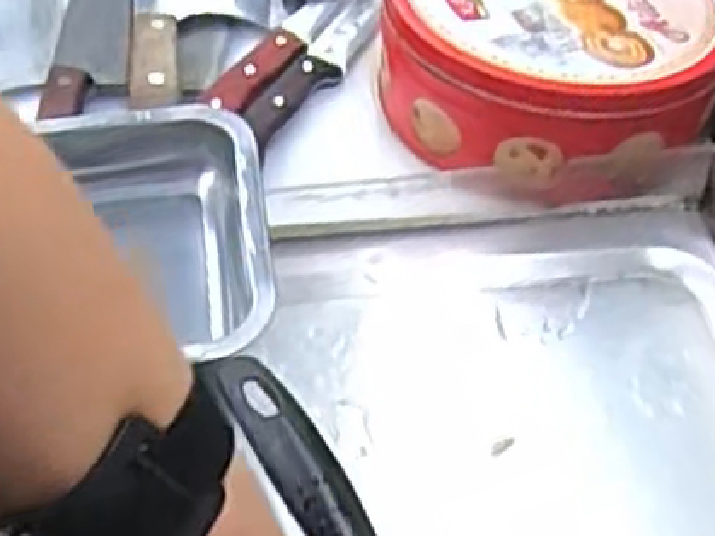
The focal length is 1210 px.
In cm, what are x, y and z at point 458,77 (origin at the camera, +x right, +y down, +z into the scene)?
(6.3, -11.9, 74.7)

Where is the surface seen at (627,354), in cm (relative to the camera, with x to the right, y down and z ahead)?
(15.4, 4.8, 71.1)

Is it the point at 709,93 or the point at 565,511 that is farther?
the point at 709,93

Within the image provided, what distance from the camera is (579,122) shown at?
2.392ft

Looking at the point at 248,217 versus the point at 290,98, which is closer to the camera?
the point at 248,217

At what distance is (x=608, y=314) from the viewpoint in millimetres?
729

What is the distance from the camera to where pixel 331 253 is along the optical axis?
747 millimetres

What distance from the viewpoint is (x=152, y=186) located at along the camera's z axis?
2.343ft

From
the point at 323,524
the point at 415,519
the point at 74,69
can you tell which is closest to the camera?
the point at 323,524

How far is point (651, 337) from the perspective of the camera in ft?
2.360

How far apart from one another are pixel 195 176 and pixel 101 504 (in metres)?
0.422

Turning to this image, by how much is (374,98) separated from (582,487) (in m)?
0.307

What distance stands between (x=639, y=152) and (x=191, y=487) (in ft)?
1.616

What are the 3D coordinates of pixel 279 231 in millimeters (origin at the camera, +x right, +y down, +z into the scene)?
(-48, -23, 739)

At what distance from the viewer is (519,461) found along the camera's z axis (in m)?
0.664

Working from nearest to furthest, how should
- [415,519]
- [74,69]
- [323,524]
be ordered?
[323,524]
[415,519]
[74,69]

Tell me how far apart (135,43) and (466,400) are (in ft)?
1.122

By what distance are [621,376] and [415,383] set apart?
11.7cm

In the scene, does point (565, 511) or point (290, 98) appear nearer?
point (565, 511)

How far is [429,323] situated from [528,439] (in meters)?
0.093

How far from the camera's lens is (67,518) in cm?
30.5

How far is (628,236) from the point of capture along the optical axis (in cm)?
75.8

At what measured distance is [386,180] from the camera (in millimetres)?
735
